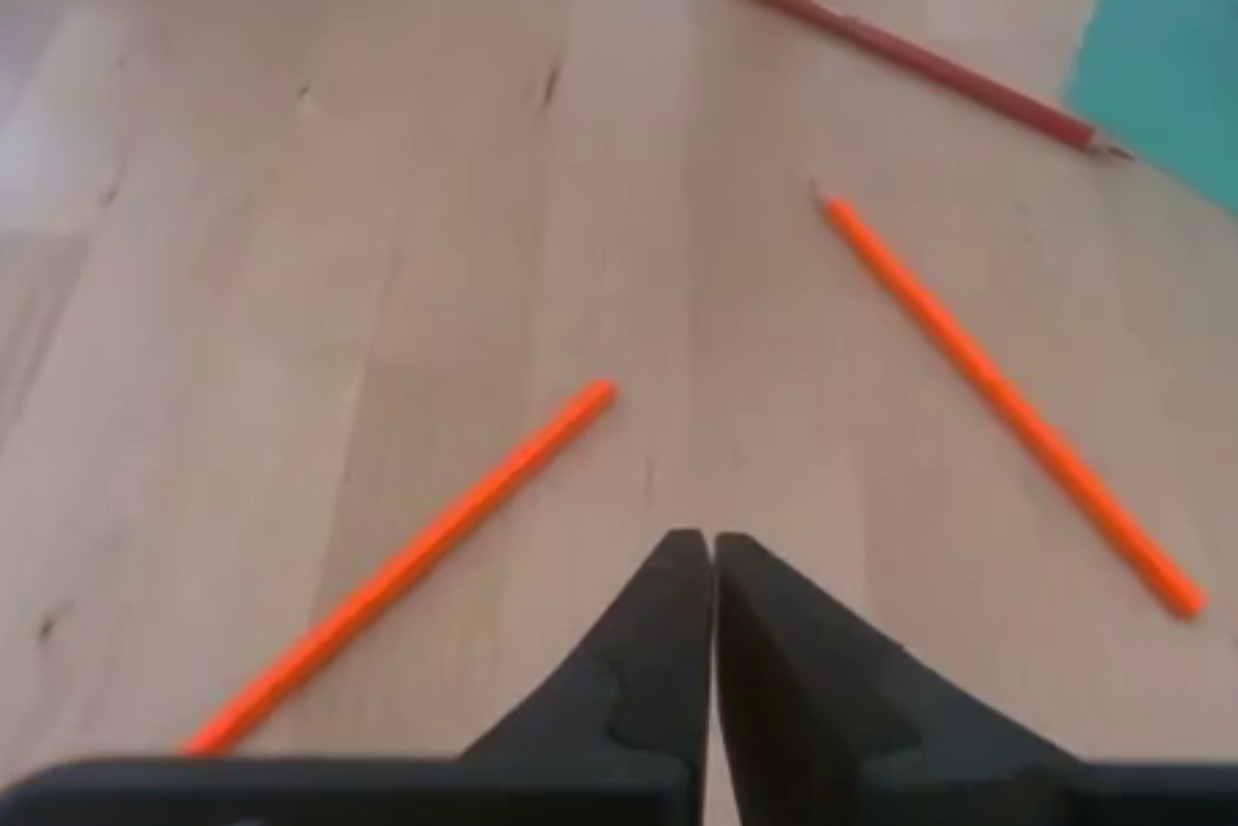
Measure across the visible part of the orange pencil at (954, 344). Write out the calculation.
Actual size ≈ 17.2 cm
Edge pixels: (814, 188), (1197, 614)
Size in the image = √((1197 - 814)² + (614 - 188)²) = 573 px
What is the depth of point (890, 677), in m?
0.07
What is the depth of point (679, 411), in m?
0.26
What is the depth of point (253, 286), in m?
0.28
